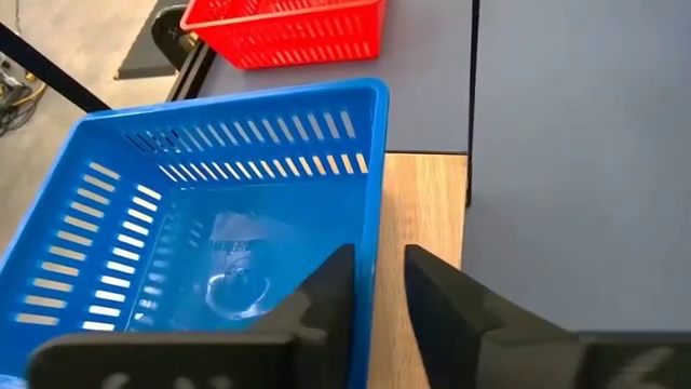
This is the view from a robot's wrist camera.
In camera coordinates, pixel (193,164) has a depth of 7.4 inches.
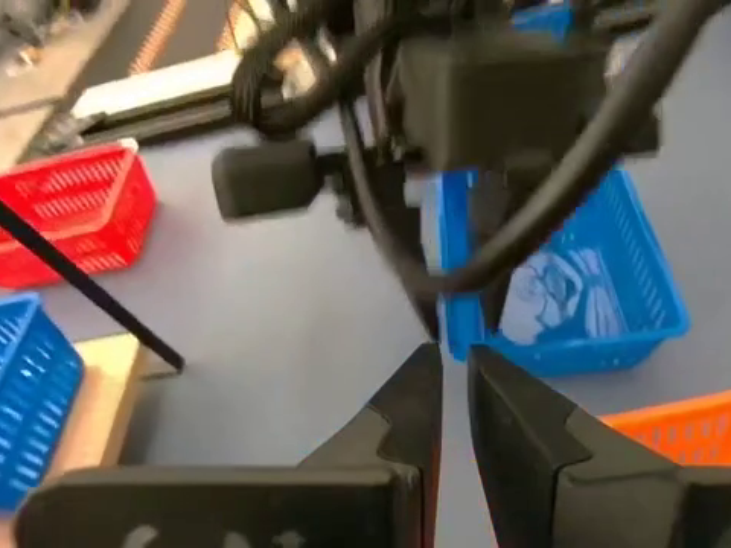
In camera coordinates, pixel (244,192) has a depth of 7.9 inches.
